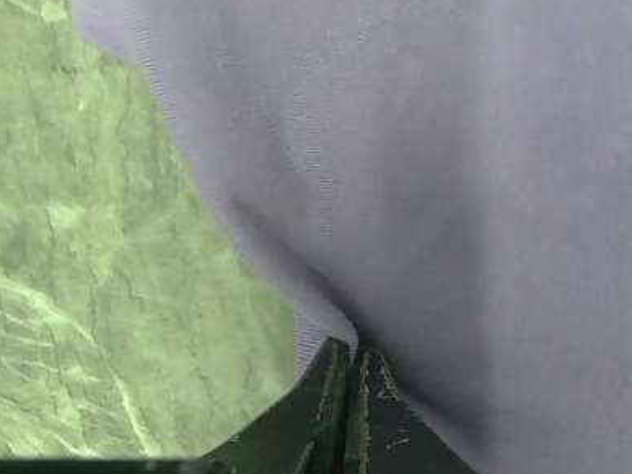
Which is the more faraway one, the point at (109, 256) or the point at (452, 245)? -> the point at (109, 256)
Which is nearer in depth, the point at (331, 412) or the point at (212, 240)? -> the point at (331, 412)
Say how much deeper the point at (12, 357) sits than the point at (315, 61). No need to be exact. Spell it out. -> two inches
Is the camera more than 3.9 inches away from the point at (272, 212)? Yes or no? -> yes
